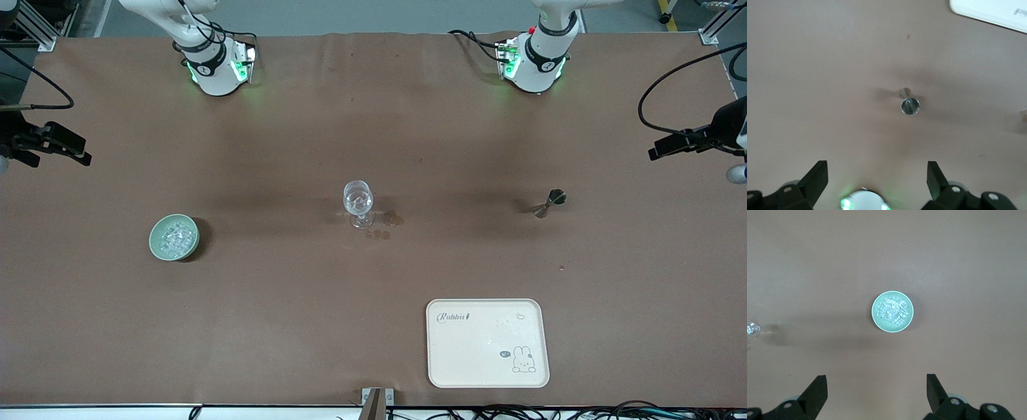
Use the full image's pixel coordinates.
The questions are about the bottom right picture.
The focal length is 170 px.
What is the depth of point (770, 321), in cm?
61.1
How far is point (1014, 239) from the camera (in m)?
0.551
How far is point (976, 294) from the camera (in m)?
0.580
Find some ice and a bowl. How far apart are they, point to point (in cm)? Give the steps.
Ice: at (893, 311), depth ≈ 57.0 cm
Bowl: at (875, 317), depth ≈ 56.8 cm
Gap across the image ≈ 6.3 cm
Depth gap = 57.0 − 56.8 = 0.2 cm
Total distance = √(gap across the image² + depth gap²) = √(6.3² + 0.2²) = 6.3 cm
